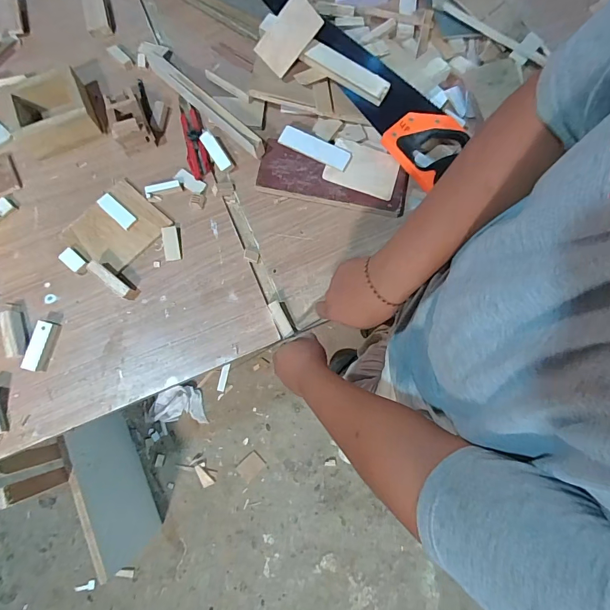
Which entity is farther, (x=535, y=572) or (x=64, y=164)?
(x=64, y=164)

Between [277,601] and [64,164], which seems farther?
[277,601]

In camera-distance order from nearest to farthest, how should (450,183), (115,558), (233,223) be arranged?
1. (450,183)
2. (233,223)
3. (115,558)

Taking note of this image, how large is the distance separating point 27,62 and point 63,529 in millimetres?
1314

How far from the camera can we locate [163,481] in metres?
1.225

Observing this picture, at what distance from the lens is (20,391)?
562 mm

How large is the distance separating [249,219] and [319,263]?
5.48 inches

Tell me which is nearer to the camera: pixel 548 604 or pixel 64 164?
pixel 548 604

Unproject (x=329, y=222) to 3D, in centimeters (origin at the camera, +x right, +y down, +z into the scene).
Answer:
(4.1, -13.8, 62.6)

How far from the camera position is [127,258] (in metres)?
0.606

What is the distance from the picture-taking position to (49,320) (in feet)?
1.916

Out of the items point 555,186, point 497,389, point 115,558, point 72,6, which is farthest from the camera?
point 115,558

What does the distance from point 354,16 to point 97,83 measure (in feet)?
1.602

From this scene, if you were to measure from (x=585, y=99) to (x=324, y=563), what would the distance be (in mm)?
1318

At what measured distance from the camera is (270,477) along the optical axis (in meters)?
1.227

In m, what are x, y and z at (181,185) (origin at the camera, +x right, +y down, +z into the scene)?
(-0.207, -0.201, 0.633)

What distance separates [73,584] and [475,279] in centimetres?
151.0

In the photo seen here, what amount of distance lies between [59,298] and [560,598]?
0.676 meters

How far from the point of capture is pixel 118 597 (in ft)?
3.793

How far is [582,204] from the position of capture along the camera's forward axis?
0.222m

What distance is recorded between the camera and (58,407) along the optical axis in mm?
554

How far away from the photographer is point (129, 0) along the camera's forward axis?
72.3cm

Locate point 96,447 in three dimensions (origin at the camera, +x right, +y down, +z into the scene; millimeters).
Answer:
(-655, 448, 1187)
